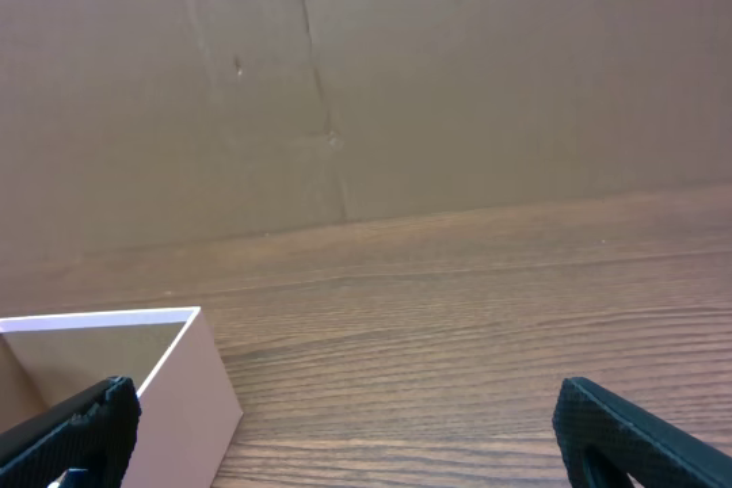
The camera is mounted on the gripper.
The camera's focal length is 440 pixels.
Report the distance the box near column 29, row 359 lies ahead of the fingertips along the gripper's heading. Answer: 20.6 cm
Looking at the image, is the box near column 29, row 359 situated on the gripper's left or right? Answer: Left
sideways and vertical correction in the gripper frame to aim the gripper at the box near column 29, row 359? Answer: 25.2 cm left; 16.0 cm down
